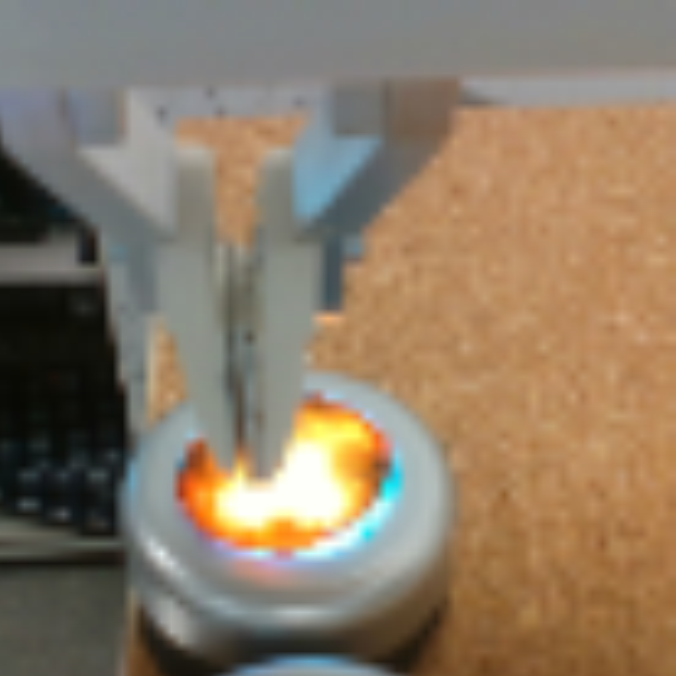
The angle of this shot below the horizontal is 41°.
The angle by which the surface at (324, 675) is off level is 2°.
